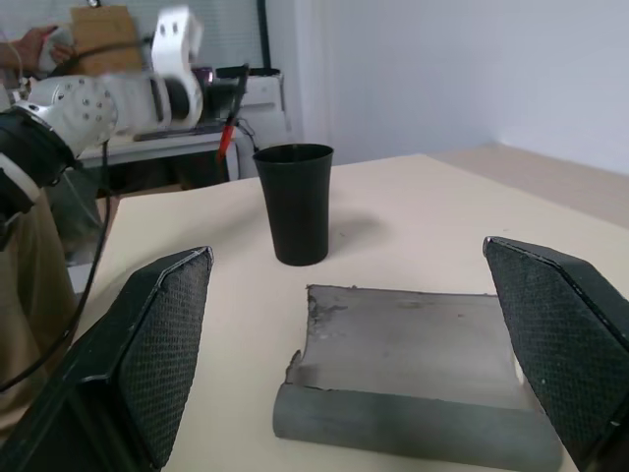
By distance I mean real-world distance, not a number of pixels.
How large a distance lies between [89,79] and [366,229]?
32.0cm

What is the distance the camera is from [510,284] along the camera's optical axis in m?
0.088

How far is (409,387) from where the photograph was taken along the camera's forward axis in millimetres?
247

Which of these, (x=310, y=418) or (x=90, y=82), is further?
(x=90, y=82)

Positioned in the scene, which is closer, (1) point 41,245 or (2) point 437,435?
(2) point 437,435

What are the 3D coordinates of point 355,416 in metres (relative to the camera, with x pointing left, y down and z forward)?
(-0.025, 0.097, 0.204)

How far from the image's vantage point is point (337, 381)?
0.254 meters

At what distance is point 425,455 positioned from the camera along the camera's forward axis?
0.200m

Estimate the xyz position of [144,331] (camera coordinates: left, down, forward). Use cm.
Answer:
(2.7, 1.6, 6.3)

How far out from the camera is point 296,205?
372mm

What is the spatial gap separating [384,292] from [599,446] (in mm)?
216

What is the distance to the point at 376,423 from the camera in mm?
201

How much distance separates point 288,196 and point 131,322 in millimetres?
307

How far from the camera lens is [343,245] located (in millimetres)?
440

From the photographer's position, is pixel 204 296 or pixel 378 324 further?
pixel 378 324

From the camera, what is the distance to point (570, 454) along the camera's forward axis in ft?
0.222

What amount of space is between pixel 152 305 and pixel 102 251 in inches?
18.52

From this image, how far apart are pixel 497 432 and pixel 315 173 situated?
24.9 centimetres

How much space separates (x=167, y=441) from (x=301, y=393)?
0.155 meters

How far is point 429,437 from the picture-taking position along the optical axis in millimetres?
196

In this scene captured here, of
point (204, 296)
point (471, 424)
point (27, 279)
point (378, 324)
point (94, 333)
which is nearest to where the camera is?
point (94, 333)

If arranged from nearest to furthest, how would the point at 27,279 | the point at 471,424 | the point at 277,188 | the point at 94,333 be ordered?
the point at 94,333 < the point at 471,424 < the point at 277,188 < the point at 27,279

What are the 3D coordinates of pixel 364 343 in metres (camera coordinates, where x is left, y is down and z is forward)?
(-0.040, 0.080, 0.279)
